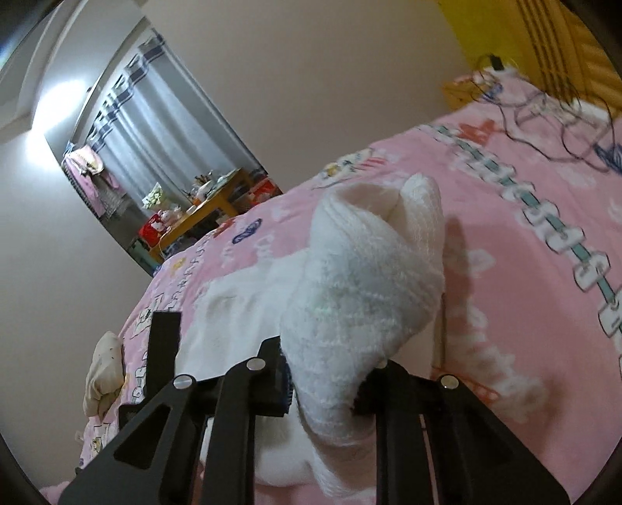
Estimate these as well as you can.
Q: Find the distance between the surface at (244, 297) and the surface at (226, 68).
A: 54.7 inches
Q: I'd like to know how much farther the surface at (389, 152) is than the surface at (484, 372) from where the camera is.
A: 16.9 inches
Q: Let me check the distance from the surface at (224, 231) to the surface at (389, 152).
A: 25.9 inches
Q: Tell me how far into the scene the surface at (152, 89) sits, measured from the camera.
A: 55.4 inches
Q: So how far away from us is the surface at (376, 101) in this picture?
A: 44.8 inches
